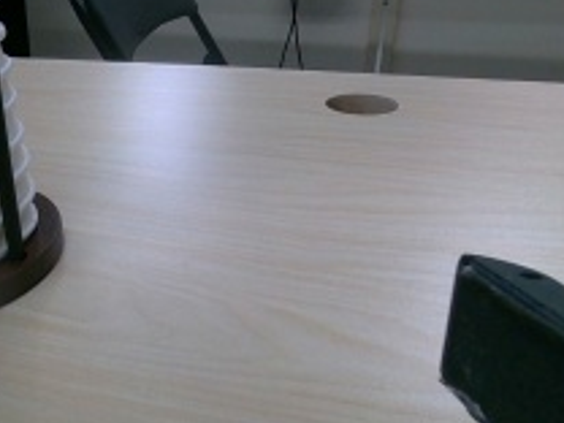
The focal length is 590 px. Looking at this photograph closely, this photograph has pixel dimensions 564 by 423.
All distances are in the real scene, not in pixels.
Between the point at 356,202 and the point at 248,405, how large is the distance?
0.15 metres

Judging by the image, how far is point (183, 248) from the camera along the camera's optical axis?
0.26 m

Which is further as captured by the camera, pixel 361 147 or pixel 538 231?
pixel 361 147

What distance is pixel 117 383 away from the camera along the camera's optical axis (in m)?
0.18

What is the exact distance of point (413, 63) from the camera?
5.267 ft

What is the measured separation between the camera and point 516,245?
0.27m

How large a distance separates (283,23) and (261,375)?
4.971 feet

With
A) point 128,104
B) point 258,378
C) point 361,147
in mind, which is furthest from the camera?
point 128,104

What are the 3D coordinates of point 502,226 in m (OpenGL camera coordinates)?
(0.095, -0.007, -0.284)

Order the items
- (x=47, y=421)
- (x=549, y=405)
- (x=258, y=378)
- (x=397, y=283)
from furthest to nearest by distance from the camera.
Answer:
(x=397, y=283) → (x=258, y=378) → (x=47, y=421) → (x=549, y=405)

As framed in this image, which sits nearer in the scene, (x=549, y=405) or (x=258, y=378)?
(x=549, y=405)

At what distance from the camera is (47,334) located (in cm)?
19.8

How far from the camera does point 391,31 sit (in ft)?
5.17

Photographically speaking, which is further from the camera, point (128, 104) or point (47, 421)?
point (128, 104)

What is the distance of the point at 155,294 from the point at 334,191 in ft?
0.40

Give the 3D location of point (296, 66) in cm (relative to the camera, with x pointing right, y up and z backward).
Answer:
(3.2, 38.7, -164.6)

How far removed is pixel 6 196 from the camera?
0.21 metres

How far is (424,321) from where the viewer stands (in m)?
0.22

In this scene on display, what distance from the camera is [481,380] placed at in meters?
0.09

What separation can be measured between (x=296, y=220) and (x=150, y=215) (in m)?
0.07

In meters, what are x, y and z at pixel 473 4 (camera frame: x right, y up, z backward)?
(0.435, 0.484, -1.526)

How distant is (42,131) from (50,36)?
1.58 m
